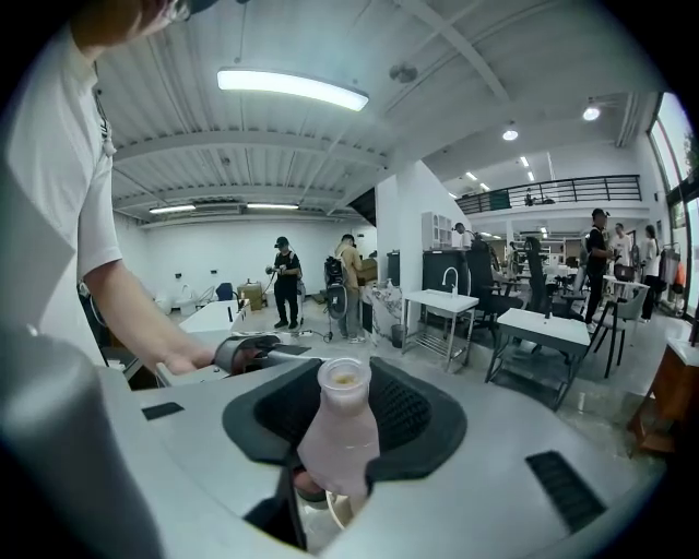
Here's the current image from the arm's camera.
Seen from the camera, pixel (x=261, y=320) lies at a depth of 133.3 in.
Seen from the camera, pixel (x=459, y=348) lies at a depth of 64.9 in.
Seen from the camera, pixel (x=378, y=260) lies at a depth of 124.1 in.
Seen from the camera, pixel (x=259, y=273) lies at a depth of 184.9 in.
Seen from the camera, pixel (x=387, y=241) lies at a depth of 120.3 in.
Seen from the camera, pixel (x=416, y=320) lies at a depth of 91.8 in.
